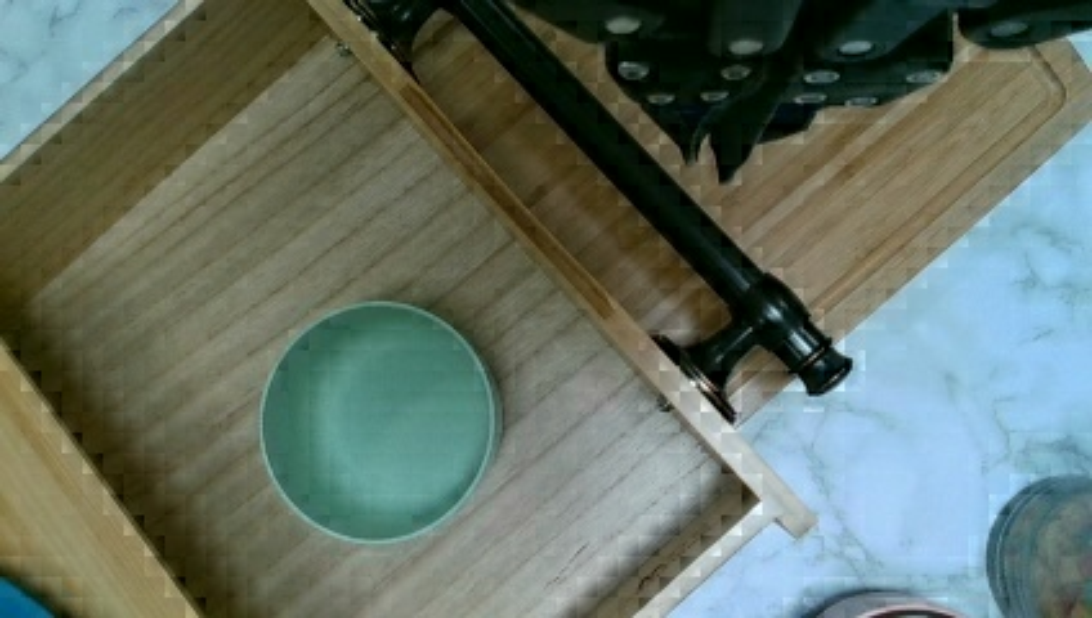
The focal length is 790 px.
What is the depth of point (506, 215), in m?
0.344
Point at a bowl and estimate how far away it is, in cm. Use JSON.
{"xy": [379, 421], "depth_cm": 41.7}
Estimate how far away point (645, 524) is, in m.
0.404
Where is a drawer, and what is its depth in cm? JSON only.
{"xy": [155, 233], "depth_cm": 44.5}
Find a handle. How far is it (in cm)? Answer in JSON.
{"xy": [645, 194], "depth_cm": 36.7}
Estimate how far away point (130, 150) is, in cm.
41.3
